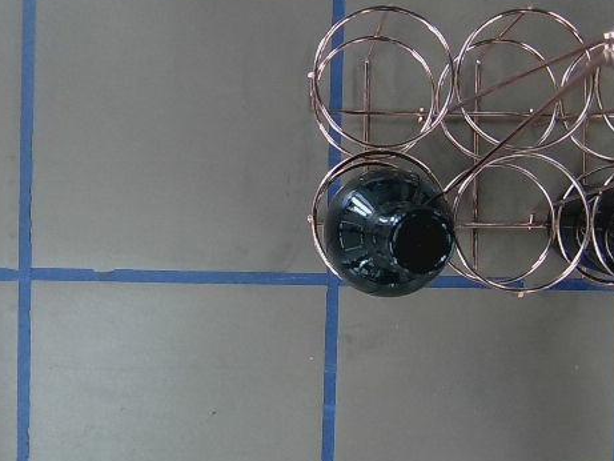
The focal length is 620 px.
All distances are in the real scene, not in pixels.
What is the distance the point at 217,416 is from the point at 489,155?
293 millimetres

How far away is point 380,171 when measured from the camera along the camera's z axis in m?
0.331

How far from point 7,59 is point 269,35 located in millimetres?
206

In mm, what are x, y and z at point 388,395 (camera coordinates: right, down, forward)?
(65, 132, 488)

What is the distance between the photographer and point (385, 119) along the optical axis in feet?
1.605

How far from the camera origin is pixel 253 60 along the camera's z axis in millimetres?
491

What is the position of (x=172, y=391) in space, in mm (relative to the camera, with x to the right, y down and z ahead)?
(-107, 128, 493)

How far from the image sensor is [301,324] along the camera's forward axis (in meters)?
0.490

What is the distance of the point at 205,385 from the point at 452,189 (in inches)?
9.84

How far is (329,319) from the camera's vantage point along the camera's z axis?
490 mm

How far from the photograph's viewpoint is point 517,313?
48.6 centimetres

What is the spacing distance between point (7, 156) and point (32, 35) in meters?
0.097

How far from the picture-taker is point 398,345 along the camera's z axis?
48.8 centimetres

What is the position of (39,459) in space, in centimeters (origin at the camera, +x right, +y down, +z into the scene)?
(-21.4, 18.3, 49.5)

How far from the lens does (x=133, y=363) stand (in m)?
0.493

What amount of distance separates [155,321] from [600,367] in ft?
1.179

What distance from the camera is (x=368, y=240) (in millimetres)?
301

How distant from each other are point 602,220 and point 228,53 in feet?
0.990
